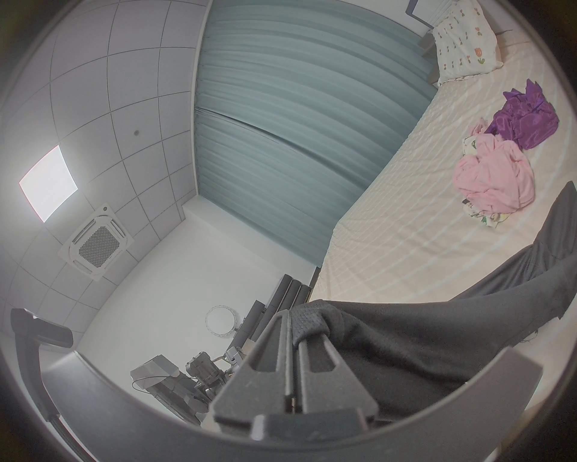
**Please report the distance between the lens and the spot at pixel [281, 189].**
2.098 meters

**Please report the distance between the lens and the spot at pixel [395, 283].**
0.446 meters

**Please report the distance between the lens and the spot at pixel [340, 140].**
1.383 meters

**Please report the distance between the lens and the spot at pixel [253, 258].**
2.743 meters

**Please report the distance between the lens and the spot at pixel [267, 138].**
1.664 meters

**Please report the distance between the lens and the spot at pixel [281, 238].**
2.814 meters

